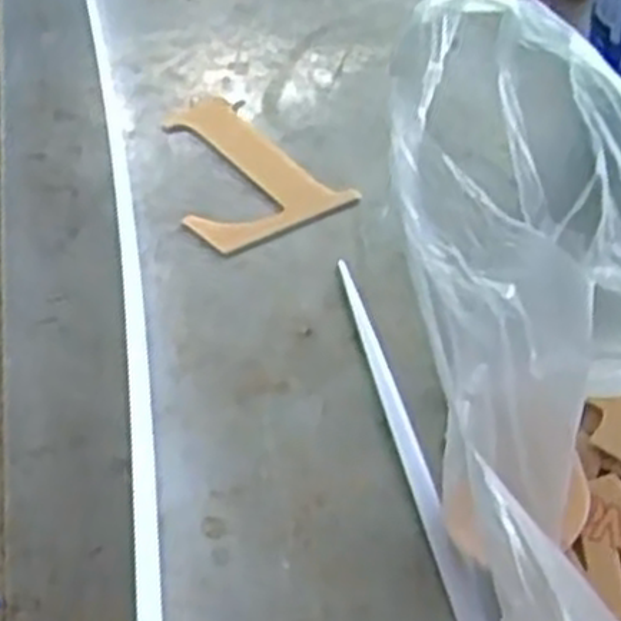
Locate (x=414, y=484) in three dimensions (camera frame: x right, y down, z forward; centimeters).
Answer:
(5.1, 8.5, 51.0)

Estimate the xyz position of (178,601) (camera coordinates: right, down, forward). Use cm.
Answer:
(-6.2, 13.8, 49.6)

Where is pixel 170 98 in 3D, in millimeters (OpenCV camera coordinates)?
(-90, -137, 699)

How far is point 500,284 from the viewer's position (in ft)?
1.013

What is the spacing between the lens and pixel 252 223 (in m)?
0.623

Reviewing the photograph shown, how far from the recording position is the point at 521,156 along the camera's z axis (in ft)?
1.075

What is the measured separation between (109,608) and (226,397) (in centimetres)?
12.5

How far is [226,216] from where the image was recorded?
632mm

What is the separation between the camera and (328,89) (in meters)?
0.691

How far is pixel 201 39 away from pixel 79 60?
82 mm

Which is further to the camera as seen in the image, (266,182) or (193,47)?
(193,47)

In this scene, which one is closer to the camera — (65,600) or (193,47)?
(65,600)

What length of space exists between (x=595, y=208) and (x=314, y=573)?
0.784 feet

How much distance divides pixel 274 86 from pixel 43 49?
0.547ft

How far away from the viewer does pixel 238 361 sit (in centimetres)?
57.4

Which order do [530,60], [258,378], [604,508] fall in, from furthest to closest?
[258,378] → [604,508] → [530,60]

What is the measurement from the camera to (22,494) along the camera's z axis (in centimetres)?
54.6

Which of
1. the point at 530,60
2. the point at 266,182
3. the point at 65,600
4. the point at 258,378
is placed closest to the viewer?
the point at 530,60

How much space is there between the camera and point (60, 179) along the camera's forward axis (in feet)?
2.207

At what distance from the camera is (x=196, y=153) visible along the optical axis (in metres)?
0.666

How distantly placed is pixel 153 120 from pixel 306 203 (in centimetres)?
12.6

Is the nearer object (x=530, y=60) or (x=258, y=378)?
(x=530, y=60)

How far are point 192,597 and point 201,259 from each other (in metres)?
0.204
